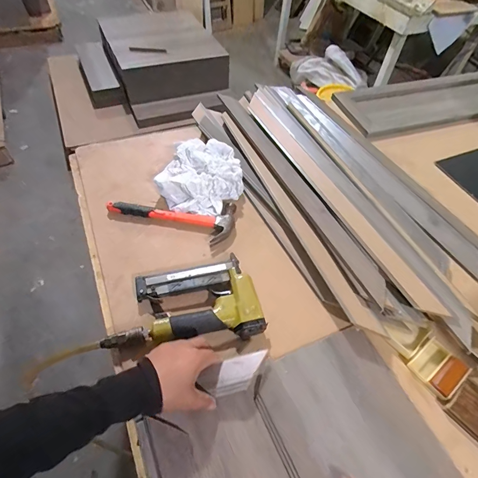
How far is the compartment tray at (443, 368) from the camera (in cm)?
51.6
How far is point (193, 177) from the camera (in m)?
0.677
